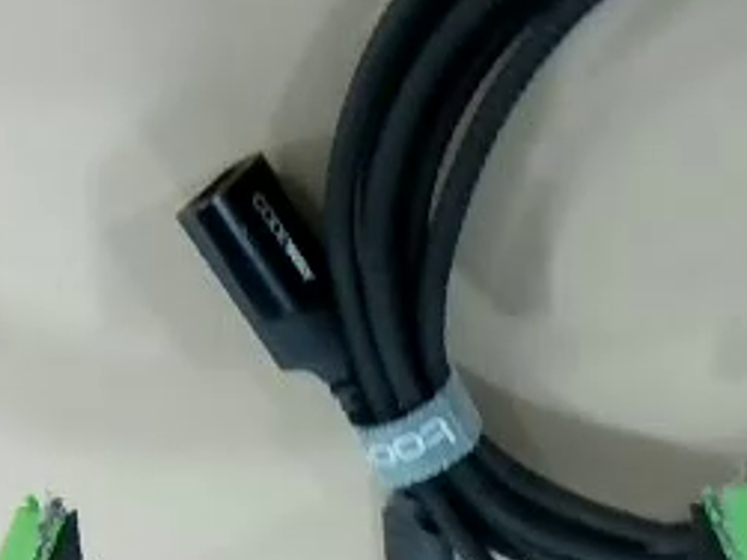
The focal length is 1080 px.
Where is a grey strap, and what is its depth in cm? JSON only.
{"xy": [418, 439], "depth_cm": 16.3}
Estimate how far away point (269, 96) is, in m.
0.164
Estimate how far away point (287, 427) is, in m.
0.184
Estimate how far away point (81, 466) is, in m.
0.187
